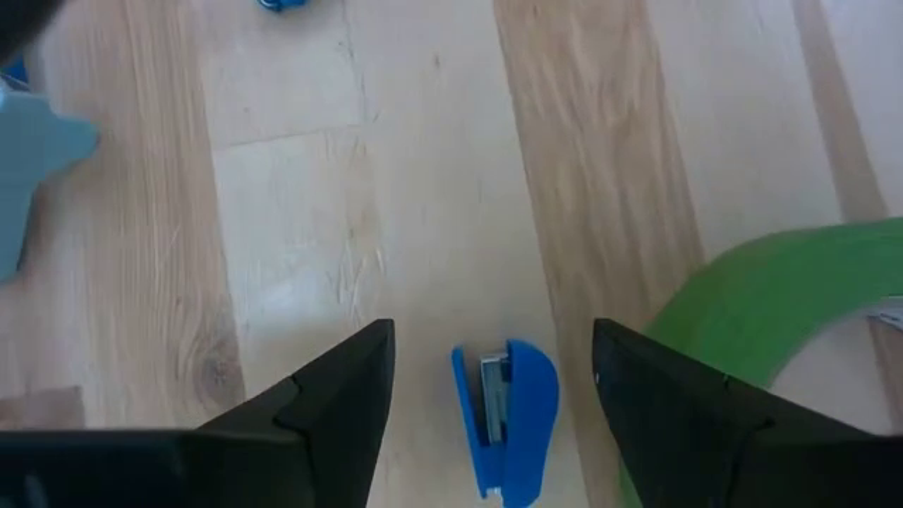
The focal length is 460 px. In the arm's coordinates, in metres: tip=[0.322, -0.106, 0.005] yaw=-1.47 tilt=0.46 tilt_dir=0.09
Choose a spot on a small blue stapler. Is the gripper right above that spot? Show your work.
Small blue stapler: pixel (504, 418)
Where the gripper would land: (490, 334)
Gap right in the picture ≈ 0.002 m
Gap up in the picture ≈ -0.020 m
Picture right, in the arm's axes = (cos(yaw), sin(yaw)) = (cos(-1.47), sin(-1.47)) = (0.101, -0.995)
Picture up, in the arm's axes = (-sin(yaw), cos(yaw)) = (0.995, 0.101)
Move = gap right × picture right + gap up × picture up = 0.002 × (0.101, -0.995) + (-0.020) × (0.995, 0.101) = (-0.020, -0.004) m
Goal = tip + move = (0.322, -0.106) + (-0.020, -0.004) = (0.302, -0.110) m
Distance to move = √((-0.020)² + (-0.004)²) = 0.02040 m
Lined up (within 0.02 m)? 0.02040 ≥ 0.02, so no
